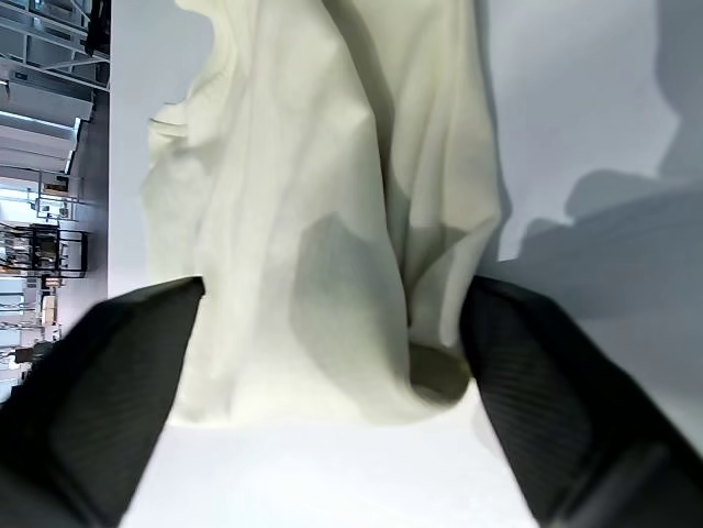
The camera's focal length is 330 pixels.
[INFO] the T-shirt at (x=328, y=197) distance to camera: 9 cm
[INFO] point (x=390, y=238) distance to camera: 9 cm
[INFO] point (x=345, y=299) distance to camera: 8 cm
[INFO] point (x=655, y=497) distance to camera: 4 cm
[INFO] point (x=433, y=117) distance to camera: 9 cm
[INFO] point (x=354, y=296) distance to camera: 8 cm
